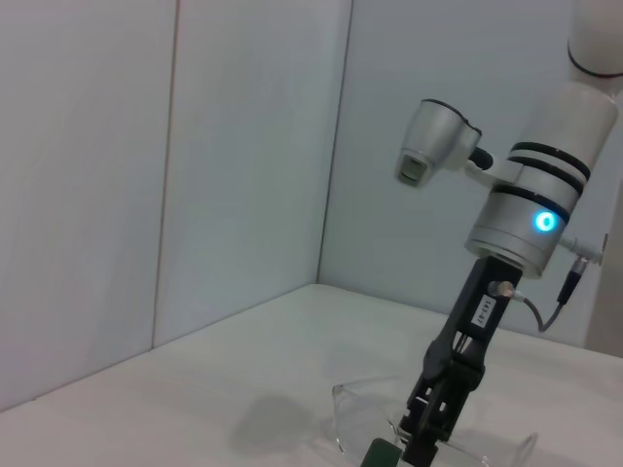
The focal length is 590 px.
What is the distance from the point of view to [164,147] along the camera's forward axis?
1.870 feet

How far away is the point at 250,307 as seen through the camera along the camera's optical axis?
0.794m

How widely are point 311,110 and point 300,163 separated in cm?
7.9

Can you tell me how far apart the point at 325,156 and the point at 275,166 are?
6.31 inches

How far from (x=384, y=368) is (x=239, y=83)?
35.4 cm

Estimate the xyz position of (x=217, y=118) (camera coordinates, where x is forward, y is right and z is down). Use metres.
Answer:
(0.640, -0.094, -0.127)

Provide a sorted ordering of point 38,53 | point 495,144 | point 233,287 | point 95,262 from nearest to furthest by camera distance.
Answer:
point 38,53
point 95,262
point 233,287
point 495,144

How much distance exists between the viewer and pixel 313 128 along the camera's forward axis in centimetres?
86.3

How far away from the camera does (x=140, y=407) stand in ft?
1.637

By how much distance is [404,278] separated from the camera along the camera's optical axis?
91.6cm

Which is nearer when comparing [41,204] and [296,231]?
[41,204]

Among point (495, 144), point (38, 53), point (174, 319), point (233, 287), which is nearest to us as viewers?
point (38, 53)

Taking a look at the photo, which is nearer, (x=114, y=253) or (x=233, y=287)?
(x=114, y=253)

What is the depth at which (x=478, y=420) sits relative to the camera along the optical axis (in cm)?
55.1

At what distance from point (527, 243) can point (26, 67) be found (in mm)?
362

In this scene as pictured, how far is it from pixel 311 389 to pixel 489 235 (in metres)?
0.256

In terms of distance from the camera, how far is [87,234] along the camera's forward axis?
50.5cm

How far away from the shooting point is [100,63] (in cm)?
47.9

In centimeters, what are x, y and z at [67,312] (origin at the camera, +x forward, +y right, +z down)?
(50.3, -20.0, 6.5)

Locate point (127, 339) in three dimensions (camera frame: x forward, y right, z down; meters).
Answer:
(0.578, -0.173, 0.100)

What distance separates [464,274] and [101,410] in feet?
1.846

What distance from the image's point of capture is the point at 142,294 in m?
0.585

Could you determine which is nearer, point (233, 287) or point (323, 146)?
point (233, 287)
